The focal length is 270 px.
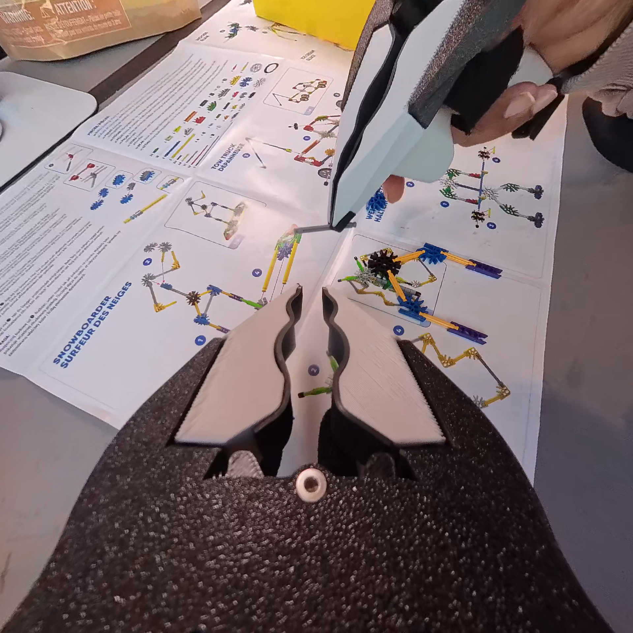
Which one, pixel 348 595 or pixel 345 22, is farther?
pixel 345 22

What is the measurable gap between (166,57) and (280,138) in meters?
0.21

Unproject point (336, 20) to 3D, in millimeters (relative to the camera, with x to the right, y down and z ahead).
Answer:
(23, -332, 298)

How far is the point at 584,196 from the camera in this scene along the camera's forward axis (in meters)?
0.21

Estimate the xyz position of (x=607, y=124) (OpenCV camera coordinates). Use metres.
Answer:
(0.250, -0.165, 0.228)

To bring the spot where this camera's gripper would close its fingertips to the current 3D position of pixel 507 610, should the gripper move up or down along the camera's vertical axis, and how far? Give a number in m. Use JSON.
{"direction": "down", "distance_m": 0.057}

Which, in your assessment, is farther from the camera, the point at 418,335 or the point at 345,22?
the point at 345,22

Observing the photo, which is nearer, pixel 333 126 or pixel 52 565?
pixel 52 565

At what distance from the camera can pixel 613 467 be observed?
13.8 cm

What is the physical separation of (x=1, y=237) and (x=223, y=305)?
191 millimetres

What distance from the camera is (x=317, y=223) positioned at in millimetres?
208

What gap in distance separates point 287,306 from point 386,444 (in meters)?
0.07

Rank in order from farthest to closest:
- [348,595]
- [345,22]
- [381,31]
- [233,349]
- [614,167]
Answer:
[345,22]
[614,167]
[381,31]
[233,349]
[348,595]

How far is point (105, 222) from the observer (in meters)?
0.21

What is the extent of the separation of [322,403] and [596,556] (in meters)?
0.14

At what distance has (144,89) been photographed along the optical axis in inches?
11.23

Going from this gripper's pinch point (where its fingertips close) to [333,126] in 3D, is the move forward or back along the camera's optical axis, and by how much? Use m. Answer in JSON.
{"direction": "forward", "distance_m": 0.103}

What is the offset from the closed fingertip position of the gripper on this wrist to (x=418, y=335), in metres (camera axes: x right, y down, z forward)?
(0.065, 0.026, 0.017)

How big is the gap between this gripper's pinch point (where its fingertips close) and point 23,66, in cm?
47.1

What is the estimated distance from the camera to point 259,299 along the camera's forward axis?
0.18 meters

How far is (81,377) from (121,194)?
15.4 centimetres

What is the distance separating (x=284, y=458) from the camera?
5.62 inches

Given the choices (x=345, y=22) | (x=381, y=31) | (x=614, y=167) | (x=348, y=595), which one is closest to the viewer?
(x=348, y=595)

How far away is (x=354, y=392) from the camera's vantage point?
7.6 centimetres

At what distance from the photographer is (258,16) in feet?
1.14

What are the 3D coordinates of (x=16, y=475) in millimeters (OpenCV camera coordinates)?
(-159, 85, 141)

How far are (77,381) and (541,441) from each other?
268 mm
